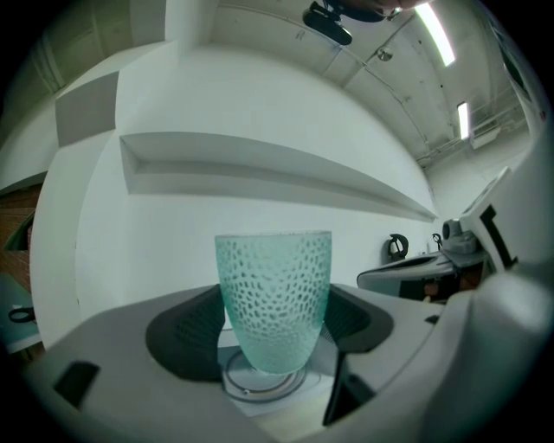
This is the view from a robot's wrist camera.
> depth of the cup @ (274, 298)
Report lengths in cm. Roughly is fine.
5
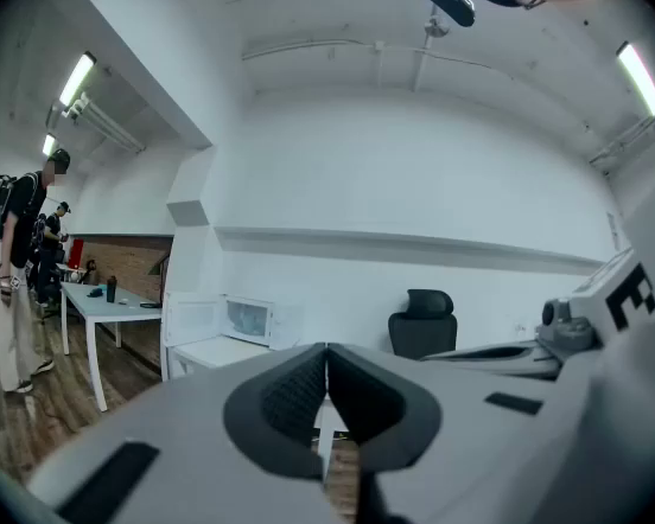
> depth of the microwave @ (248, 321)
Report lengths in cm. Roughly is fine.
96
